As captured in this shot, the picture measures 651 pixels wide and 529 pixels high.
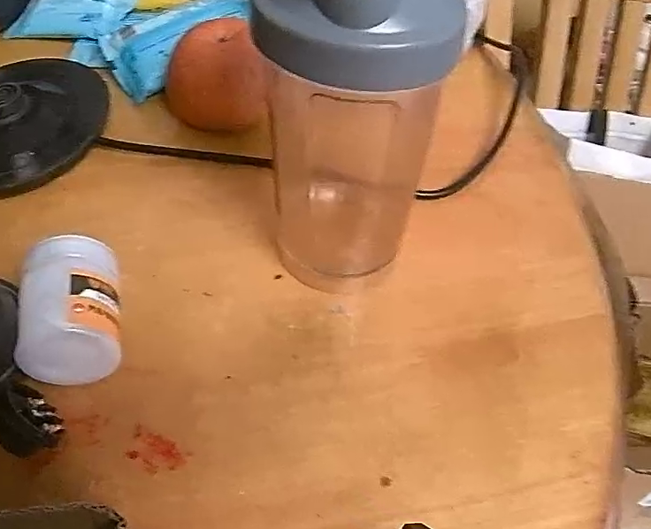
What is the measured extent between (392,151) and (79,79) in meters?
0.29

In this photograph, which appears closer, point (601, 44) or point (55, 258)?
point (55, 258)

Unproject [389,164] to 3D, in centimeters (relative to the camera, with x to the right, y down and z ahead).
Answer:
(3.0, -4.6, 30.4)

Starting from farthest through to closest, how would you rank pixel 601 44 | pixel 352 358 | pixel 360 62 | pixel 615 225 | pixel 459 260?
pixel 601 44, pixel 615 225, pixel 459 260, pixel 352 358, pixel 360 62

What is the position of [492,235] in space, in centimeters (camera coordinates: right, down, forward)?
(10.7, -2.0, 41.8)

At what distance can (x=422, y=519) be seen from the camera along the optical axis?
0.997 ft

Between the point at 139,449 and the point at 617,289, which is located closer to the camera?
the point at 139,449

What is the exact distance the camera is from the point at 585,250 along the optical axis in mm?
419

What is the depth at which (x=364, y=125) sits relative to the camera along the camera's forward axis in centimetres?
27.8

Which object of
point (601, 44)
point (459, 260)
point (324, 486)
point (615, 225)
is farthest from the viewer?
point (601, 44)

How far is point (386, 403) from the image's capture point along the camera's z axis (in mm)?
341

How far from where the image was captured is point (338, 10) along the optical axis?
0.24 meters

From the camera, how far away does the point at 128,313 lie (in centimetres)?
36.2

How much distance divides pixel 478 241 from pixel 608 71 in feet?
1.21

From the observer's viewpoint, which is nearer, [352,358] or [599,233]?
[352,358]

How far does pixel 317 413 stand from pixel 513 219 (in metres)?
0.19

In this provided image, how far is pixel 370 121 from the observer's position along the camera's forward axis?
0.28 m

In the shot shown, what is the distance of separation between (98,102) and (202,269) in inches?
6.52

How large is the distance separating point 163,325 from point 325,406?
0.10 meters

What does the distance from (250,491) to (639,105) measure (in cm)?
61.3

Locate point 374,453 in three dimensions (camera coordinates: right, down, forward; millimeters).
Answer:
(26, 93, 323)

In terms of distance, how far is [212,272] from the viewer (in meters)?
0.38

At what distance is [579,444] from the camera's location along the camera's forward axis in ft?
1.10
